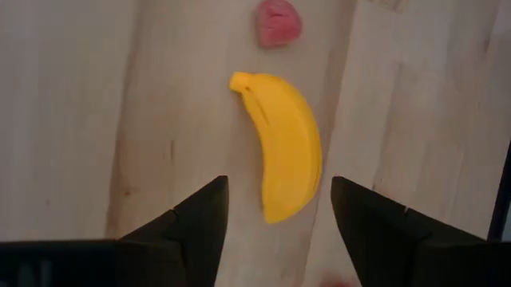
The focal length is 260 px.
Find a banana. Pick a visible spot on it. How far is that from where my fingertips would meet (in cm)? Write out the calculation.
Where the fingertips would meet: at (281, 191), depth ≈ 11.0 cm
Banana: at (277, 108), depth ≈ 14.8 cm
Forward = object depth − fingertip depth = 14.8 − 11.0 = 3.8 cm
Right of the fingertips ≈ 0.1 cm
Down from the fingertips ≈ -4.1 cm
Straight-line distance = √(forward² + right² + down²) = √(3.8² + 0.1² + (-4.1)²) = 5.6 cm
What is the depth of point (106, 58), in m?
0.142
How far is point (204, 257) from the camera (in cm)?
7.3
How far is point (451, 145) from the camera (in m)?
0.228
